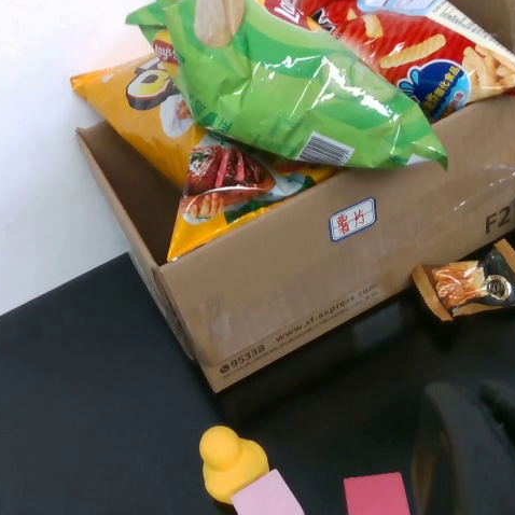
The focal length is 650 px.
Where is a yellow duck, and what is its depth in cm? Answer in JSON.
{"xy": [234, 460], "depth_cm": 44.6}
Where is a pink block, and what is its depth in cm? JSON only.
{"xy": [371, 493], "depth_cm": 42.7}
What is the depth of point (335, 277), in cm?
49.1
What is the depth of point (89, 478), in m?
0.496
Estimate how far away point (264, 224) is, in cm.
43.1
